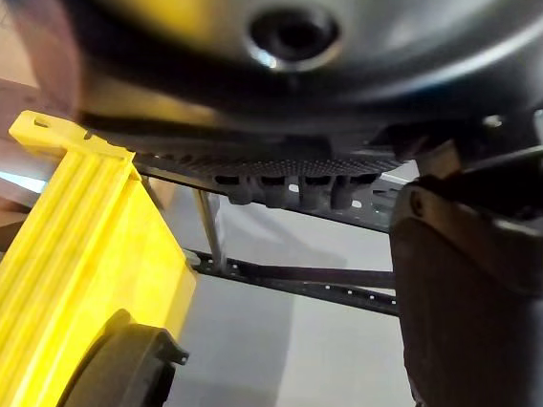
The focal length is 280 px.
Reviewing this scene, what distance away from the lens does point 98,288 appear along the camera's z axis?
0.228 metres

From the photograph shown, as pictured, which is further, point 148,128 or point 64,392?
point 64,392

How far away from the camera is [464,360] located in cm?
5.7

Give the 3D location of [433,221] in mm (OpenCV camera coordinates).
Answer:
(37, 4, 63)

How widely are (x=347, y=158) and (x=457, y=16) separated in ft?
0.114

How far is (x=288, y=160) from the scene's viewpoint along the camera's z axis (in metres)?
0.075

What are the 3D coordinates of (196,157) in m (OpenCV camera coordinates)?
(-0.018, -0.011, 0.072)

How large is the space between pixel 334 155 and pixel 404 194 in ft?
0.072

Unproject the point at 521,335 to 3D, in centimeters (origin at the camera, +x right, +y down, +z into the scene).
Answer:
(4.5, 2.4, 4.6)

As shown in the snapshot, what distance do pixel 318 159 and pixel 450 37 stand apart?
0.035 meters

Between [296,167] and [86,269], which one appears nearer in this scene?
[296,167]

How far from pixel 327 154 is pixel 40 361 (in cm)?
22.7

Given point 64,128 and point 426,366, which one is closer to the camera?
point 426,366

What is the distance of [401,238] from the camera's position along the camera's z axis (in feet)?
0.249

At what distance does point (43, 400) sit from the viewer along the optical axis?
0.603 feet

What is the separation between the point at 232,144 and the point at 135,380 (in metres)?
0.237

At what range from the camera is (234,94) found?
53mm

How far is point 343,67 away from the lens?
0.049 m

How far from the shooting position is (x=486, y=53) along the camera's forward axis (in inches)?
1.74

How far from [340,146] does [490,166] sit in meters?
0.030

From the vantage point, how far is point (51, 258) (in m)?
0.201

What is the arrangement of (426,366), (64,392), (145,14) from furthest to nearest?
(64,392), (426,366), (145,14)

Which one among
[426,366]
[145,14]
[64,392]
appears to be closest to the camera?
[145,14]
